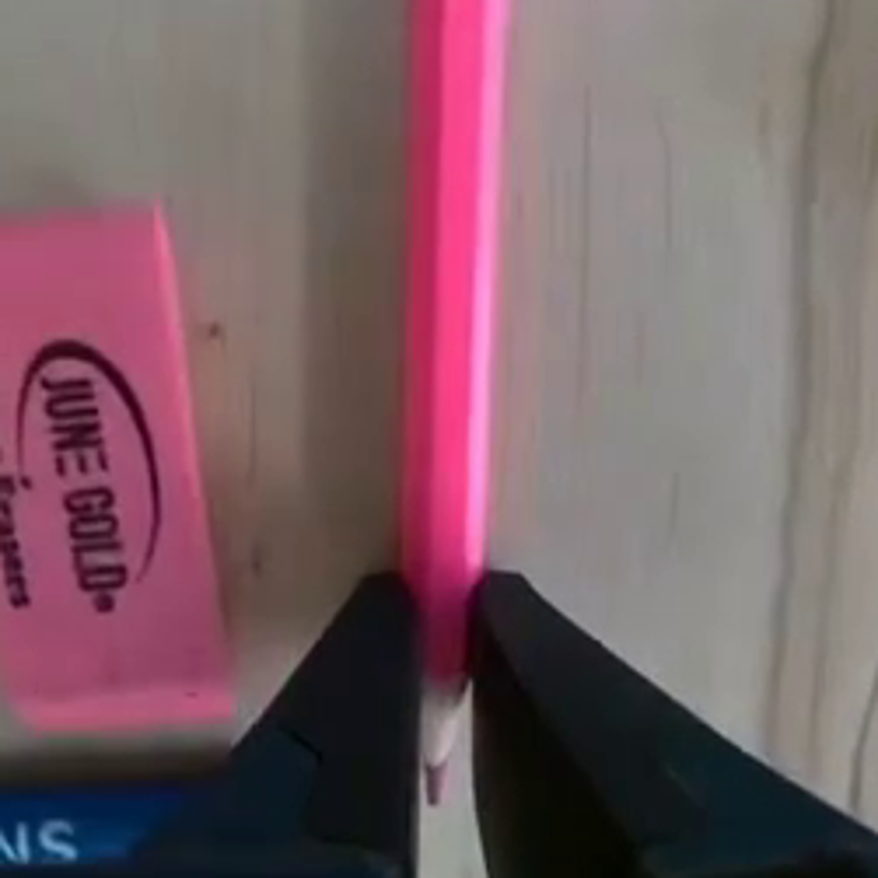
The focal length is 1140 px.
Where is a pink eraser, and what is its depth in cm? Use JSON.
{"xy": [54, 302], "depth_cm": 9.9}
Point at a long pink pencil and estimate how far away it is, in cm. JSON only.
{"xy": [456, 498], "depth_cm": 10.3}
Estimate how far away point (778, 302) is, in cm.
10.4
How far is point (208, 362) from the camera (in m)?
0.103
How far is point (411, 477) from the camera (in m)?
0.104
